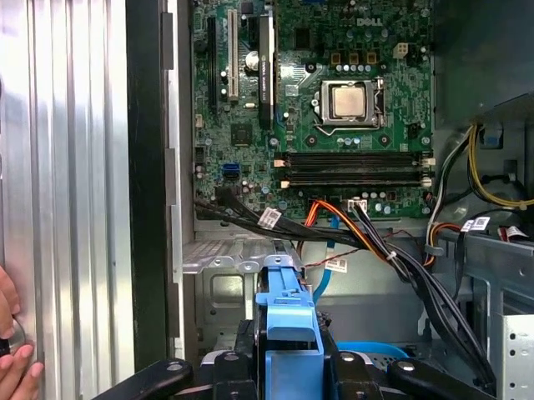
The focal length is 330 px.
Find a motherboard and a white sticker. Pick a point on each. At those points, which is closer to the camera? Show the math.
Motherboard: pixel (314, 108), depth: about 33.6 cm
White sticker: pixel (271, 216), depth: about 26.7 cm
Comparison: 26.7 < 33.6
Closer to the camera: white sticker
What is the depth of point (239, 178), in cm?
33.4
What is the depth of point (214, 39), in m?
0.33
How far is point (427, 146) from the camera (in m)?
0.34
